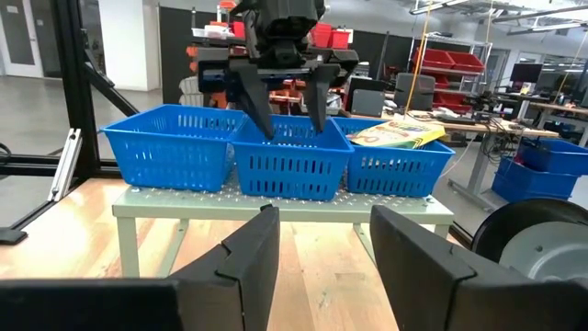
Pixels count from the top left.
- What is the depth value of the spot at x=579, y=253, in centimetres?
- around 30 centimetres
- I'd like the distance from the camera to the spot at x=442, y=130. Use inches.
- around 13 inches
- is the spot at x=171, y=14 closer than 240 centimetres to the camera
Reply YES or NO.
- NO
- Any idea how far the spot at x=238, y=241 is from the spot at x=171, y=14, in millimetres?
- around 3905 millimetres
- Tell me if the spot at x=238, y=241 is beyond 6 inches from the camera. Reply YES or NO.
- NO
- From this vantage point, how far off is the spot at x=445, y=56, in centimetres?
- around 372 centimetres
